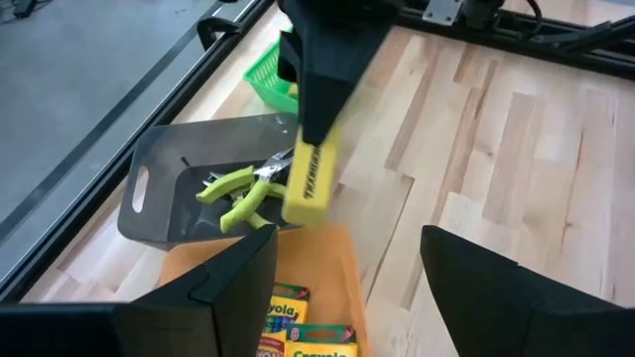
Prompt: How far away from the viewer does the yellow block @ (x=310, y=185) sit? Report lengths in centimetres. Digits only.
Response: 16.2

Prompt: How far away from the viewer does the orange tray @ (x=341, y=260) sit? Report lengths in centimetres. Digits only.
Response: 35.4

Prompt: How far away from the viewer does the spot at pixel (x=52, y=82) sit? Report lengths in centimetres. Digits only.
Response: 171.0

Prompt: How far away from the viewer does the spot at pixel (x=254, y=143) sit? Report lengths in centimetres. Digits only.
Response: 39.9

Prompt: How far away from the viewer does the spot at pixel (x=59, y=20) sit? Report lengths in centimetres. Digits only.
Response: 196.2

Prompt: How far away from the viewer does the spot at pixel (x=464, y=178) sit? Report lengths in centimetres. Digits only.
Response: 39.4

